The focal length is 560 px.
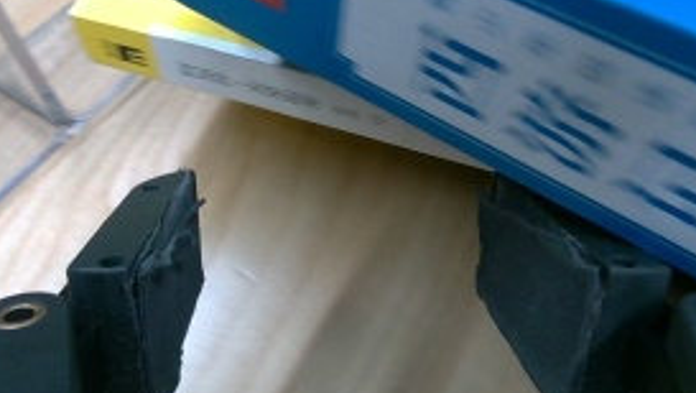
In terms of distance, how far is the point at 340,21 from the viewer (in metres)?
0.089

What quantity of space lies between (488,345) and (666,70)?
8.6cm

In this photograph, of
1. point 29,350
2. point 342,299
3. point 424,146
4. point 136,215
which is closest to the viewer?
point 29,350

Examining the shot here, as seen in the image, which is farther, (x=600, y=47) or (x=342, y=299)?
(x=342, y=299)

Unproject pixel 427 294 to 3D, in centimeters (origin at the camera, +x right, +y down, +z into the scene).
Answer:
(2.0, 2.6, 14.4)

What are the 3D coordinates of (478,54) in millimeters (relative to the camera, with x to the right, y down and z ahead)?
(18, -20, 80)

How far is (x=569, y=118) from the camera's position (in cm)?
7.9

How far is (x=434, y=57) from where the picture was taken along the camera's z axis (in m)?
0.084

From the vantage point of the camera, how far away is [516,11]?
73mm

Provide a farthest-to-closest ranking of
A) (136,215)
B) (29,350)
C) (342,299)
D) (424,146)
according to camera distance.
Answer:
(342,299)
(424,146)
(136,215)
(29,350)

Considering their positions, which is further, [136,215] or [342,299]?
[342,299]

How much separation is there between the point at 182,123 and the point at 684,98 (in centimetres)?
14.0

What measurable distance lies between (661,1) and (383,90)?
4.0cm

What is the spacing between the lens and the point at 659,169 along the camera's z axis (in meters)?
0.076

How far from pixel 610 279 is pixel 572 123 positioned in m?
0.022

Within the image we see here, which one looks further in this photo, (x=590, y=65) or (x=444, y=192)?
(x=444, y=192)

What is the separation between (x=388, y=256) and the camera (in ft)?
0.492

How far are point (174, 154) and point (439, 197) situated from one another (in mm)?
81

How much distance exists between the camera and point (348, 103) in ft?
0.386

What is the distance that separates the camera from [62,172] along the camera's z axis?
0.533 ft

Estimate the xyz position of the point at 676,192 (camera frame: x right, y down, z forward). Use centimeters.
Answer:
(4.3, 0.0, 7.7)

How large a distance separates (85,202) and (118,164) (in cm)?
1.6

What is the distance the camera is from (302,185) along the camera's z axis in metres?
0.162
